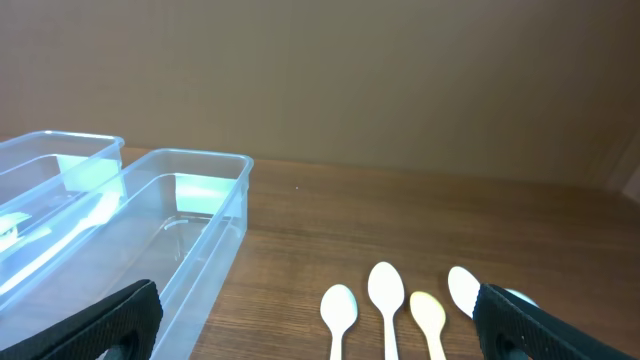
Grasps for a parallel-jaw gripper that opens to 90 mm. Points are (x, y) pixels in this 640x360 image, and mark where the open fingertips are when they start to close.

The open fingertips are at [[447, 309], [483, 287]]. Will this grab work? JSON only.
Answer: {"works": true}

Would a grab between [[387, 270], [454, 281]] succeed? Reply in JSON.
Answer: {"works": false, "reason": "finger_hits_object"}

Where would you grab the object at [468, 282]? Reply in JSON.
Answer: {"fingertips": [[434, 283], [482, 303]]}

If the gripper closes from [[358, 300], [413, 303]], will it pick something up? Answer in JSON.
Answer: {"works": true}

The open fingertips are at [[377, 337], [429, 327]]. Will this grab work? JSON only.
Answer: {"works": false, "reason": "slips"}

